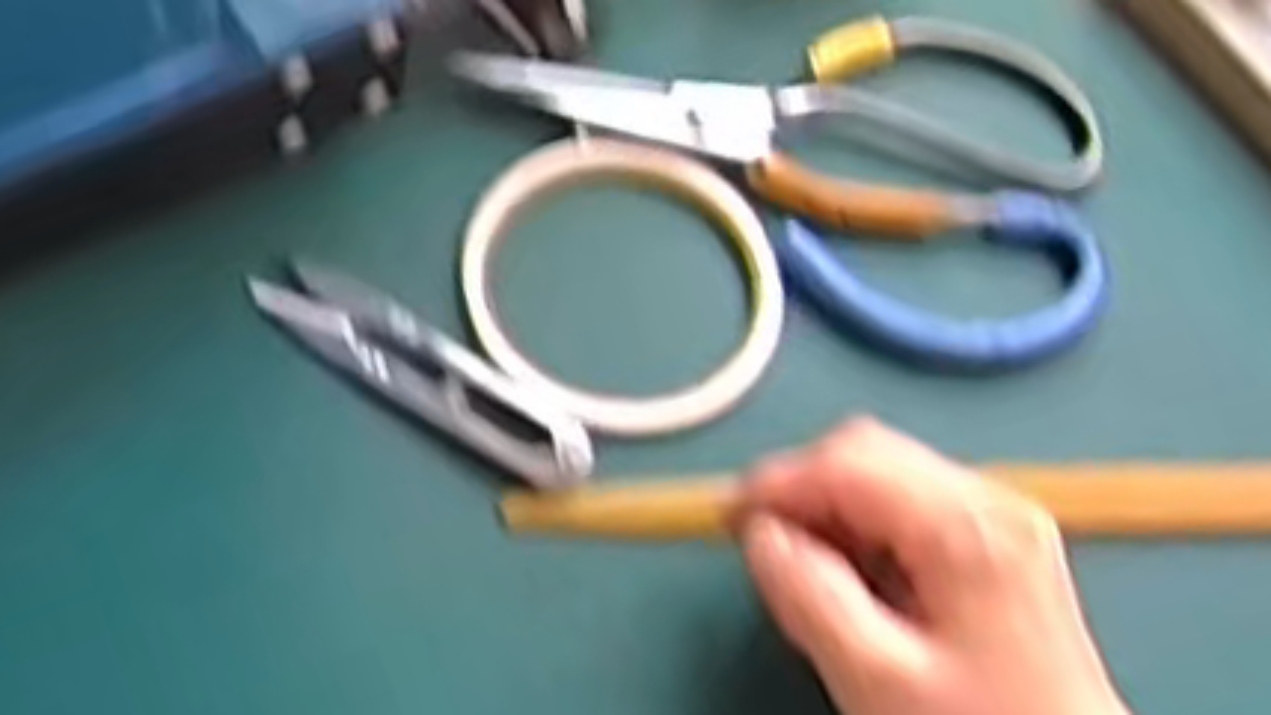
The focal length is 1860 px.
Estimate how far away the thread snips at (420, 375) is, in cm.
50.6
